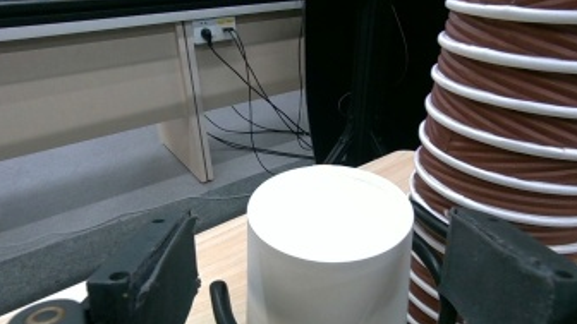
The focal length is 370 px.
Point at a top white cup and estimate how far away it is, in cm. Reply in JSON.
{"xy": [327, 282], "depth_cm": 12.1}
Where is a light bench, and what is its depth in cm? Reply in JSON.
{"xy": [55, 76], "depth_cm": 116.8}
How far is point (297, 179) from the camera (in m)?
0.16
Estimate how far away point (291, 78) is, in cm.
163.8
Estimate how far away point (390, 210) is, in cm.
13.9
